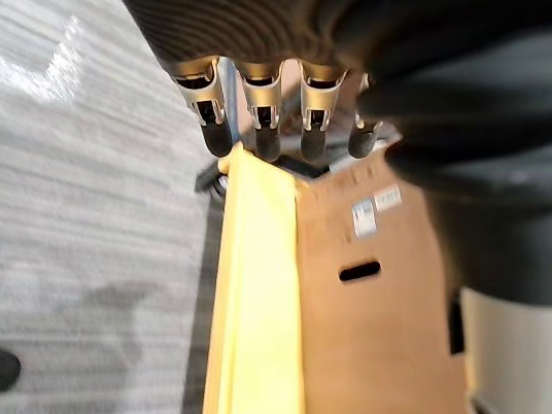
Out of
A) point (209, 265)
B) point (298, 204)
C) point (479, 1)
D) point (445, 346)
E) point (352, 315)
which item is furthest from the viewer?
point (209, 265)

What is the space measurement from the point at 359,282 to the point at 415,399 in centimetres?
15.7

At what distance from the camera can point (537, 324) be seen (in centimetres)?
4.8

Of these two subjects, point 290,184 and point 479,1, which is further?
point 290,184

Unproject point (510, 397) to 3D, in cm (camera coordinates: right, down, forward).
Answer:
(4.1, 3.4, 5.3)

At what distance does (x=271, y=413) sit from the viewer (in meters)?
0.44

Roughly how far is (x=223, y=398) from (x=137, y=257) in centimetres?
32.8

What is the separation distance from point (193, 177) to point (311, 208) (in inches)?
13.06

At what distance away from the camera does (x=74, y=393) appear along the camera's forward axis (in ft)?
1.62

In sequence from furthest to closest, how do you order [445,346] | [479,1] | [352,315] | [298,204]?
[298,204] → [352,315] → [445,346] → [479,1]

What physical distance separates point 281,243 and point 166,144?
1.305 feet

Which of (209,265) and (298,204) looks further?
(209,265)

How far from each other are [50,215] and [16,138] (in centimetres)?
15.4

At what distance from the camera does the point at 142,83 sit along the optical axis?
2.542 feet

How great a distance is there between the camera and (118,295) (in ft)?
1.90

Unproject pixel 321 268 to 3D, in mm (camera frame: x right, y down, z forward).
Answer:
(80, 106, 529)

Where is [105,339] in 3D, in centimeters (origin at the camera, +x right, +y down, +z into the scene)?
(-29.1, 22.7, 54.4)

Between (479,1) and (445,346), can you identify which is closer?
(479,1)

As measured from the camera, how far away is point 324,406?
1.490 feet

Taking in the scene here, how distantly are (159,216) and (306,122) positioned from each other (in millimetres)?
589

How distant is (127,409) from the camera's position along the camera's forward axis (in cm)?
53.1

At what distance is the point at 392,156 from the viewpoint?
2.54 inches

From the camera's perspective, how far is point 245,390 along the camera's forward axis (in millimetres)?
427
